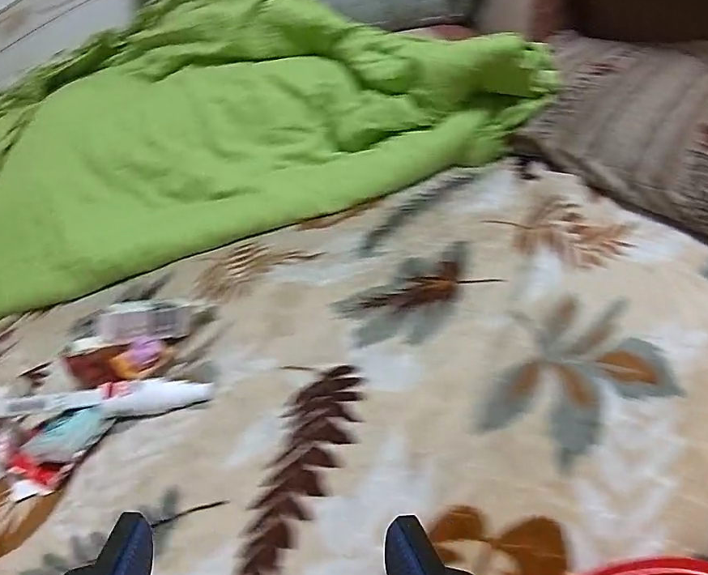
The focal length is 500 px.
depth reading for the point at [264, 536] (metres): 0.258
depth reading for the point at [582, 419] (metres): 0.283
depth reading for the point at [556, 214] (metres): 0.503
